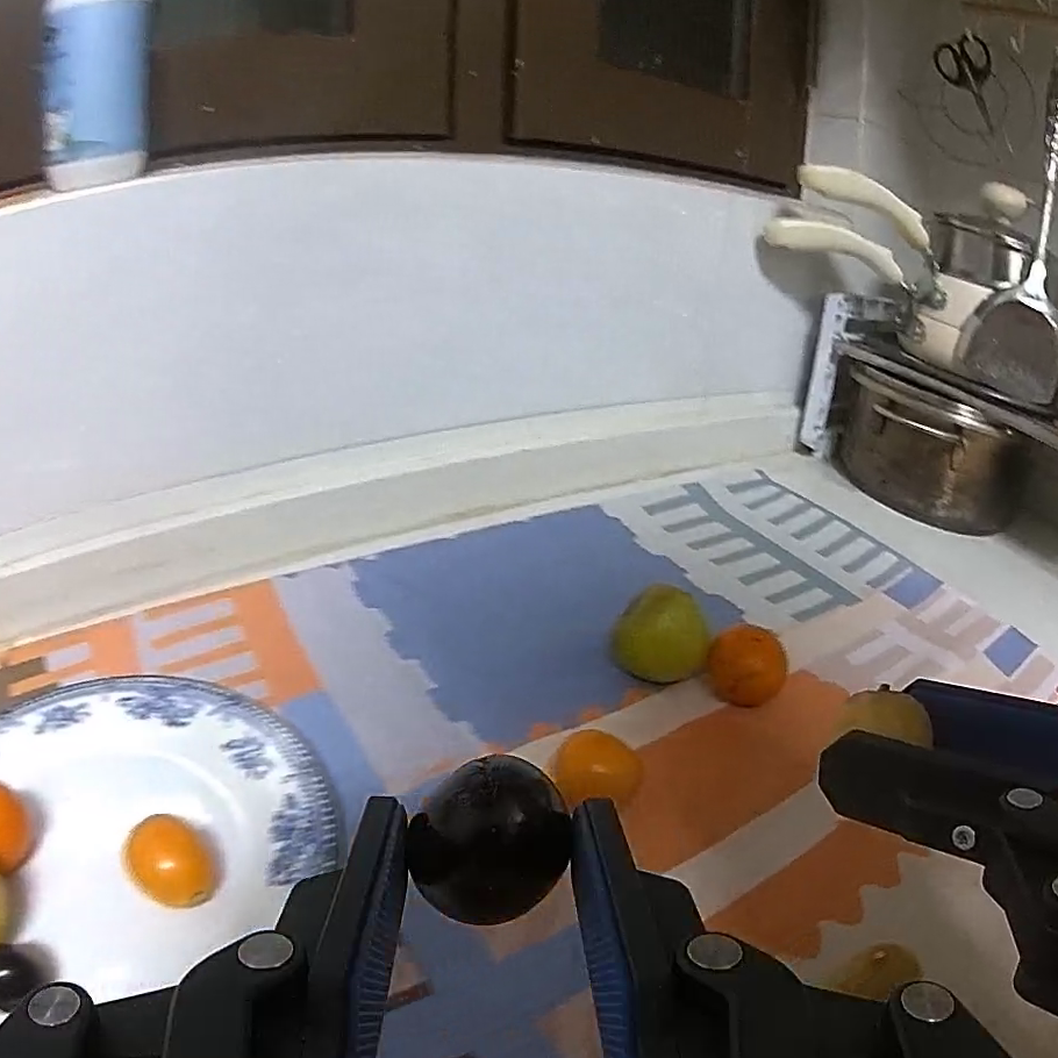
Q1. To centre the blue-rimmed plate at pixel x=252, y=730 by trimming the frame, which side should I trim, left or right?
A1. Right.

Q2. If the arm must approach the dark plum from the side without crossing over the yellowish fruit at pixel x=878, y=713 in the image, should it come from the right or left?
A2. Left.

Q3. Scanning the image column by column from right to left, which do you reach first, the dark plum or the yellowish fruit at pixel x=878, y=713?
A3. The yellowish fruit.

